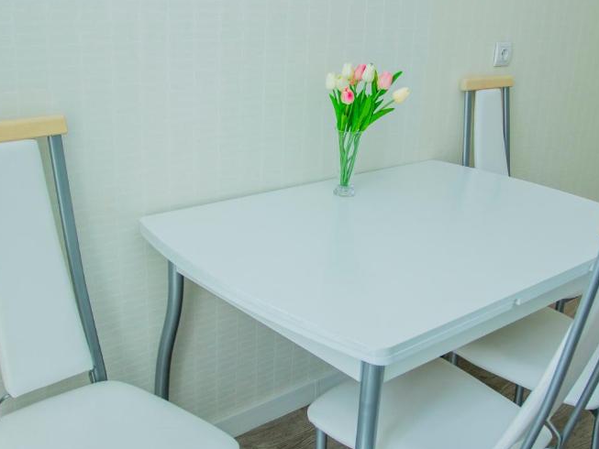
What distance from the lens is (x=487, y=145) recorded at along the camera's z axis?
2.61 metres

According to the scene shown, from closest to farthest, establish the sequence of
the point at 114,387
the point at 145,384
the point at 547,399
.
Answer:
the point at 547,399
the point at 114,387
the point at 145,384

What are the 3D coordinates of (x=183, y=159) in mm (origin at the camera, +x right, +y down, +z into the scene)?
(-279, -156, 1935)

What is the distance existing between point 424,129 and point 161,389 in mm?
1152

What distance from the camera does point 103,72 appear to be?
1.74m

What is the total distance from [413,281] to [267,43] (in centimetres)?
78

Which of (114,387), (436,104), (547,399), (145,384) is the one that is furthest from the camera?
(436,104)

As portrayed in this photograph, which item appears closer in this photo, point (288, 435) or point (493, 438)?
point (493, 438)

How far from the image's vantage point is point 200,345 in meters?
2.13

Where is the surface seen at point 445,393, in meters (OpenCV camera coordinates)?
(0.31, 0.36, 1.69)

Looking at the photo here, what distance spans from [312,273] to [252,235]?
0.83 feet

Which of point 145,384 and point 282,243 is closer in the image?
point 282,243

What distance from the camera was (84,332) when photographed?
1701 millimetres

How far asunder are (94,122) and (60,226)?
0.24 metres

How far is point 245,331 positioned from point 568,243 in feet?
2.98

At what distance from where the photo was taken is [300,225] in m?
1.86

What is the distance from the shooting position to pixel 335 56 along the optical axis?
216cm

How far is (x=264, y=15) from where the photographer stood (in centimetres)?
198

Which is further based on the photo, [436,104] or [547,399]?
[436,104]

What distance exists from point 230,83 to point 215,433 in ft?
2.86

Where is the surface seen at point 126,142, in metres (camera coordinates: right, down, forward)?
(-0.39, -0.19, 1.82)

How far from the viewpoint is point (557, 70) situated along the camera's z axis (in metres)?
2.96

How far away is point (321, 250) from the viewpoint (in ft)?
5.60
